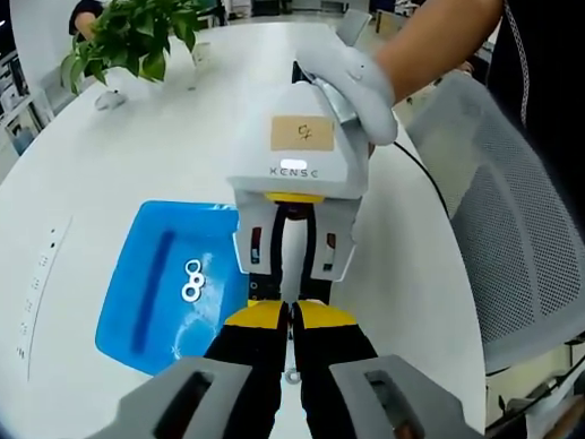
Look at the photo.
Query: If the gripper is at the image centre, which way, left or right, must it move in the image to reach the blue container seen at column 149, row 327? Return JSON.
Result: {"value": "left"}
Query: For someone behind the camera facing the same way, is the potted plant on their right-hand side? Return JSON.
Result: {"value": "no"}
Query: A puck slides from the blue container seen at column 149, row 327 horizontally toward the right border of the image. Will it go over the image's central vertical line? Return JSON.
Result: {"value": "yes"}
